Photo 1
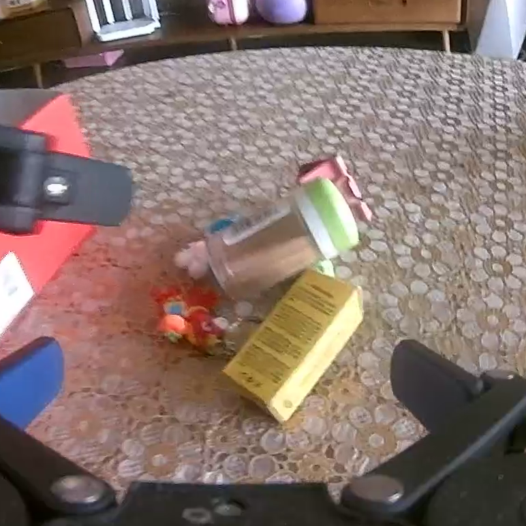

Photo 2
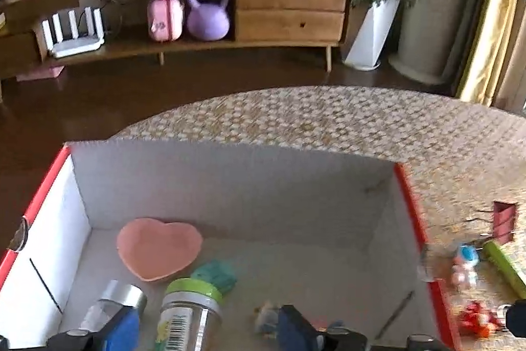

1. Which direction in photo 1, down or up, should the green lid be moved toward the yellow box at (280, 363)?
Down
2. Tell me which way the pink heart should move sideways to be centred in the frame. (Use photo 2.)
Right
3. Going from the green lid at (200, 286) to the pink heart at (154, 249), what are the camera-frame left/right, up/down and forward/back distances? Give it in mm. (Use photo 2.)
42 mm left, 24 mm up, 53 mm forward
